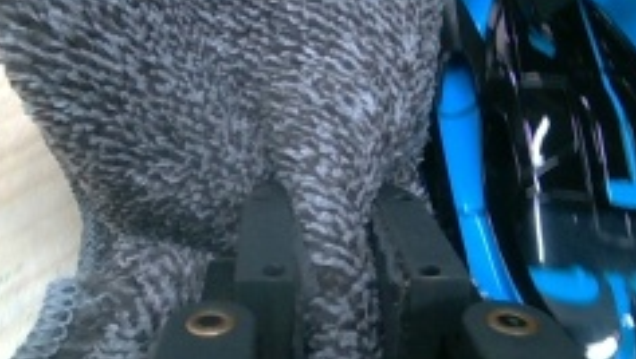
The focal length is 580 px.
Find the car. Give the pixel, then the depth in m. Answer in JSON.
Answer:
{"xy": [589, 183], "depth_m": 0.120}

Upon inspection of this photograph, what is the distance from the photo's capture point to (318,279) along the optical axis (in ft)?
0.25

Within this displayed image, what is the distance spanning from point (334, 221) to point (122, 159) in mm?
32

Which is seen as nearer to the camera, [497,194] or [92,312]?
[92,312]

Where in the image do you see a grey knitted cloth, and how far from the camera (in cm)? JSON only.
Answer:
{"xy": [213, 76], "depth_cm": 8.6}

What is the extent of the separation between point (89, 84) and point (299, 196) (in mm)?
33

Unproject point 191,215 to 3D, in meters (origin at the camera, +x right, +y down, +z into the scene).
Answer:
(-0.019, 0.006, 0.088)

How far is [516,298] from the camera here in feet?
0.35

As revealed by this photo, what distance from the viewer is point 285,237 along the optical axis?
0.08 meters

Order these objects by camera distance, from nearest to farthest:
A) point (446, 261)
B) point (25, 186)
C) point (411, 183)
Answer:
point (446, 261), point (411, 183), point (25, 186)

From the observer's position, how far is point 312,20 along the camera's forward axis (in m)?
0.09

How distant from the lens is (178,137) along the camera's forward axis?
0.278 feet

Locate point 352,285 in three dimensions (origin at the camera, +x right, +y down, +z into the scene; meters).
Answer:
(0.004, 0.014, 0.078)

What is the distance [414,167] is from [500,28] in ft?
0.16

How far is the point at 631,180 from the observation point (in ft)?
0.40

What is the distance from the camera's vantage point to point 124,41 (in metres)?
0.08

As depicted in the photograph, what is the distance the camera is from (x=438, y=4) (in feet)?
0.32

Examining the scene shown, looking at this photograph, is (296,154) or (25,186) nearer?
(296,154)

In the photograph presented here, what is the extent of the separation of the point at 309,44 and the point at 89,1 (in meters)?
0.03
